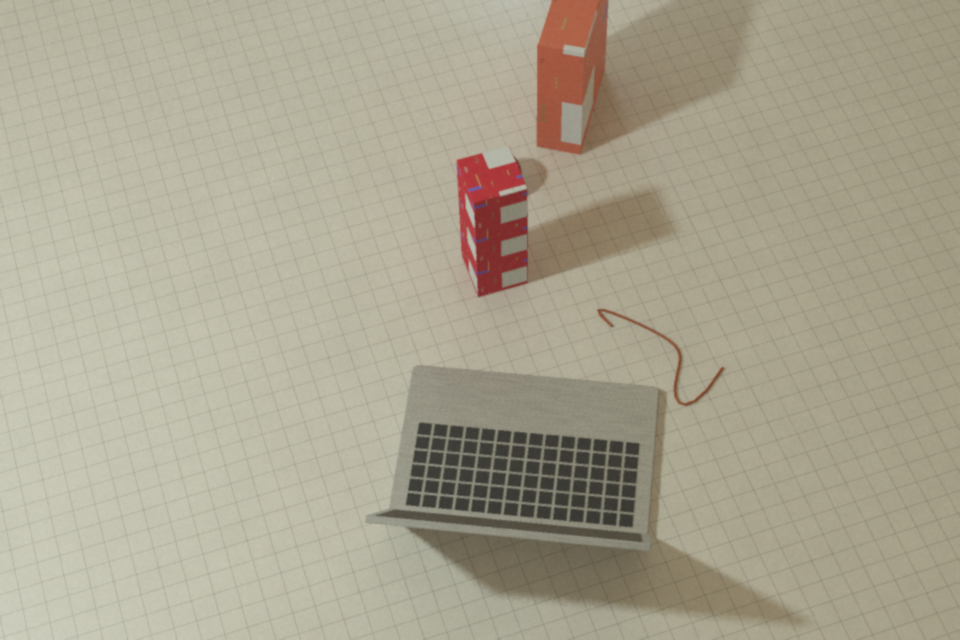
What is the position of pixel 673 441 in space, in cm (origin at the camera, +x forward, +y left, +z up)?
(210.8, -23.0, -14.4)

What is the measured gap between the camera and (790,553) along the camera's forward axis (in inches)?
79.68

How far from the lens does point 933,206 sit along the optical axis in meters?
2.290

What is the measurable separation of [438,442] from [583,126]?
1.612 feet

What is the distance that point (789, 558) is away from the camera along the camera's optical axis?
202.0 centimetres

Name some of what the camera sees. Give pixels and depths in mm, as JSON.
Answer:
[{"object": "laptop", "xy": [526, 458], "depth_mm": 2086}]

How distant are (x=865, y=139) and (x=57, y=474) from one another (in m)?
1.124

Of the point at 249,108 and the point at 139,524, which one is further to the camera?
the point at 249,108

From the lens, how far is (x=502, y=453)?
2.089m

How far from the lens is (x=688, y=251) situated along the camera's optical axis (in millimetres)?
2260

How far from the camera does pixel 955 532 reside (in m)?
2.033

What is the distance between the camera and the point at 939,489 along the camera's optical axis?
81.27 inches

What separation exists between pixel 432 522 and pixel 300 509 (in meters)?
0.259

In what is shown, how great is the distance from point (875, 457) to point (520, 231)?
1.635 feet

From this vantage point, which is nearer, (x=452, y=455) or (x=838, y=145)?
(x=452, y=455)

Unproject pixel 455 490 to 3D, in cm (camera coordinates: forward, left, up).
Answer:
(206.5, 2.9, -19.8)

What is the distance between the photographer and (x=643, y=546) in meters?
1.845

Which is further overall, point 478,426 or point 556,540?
point 478,426
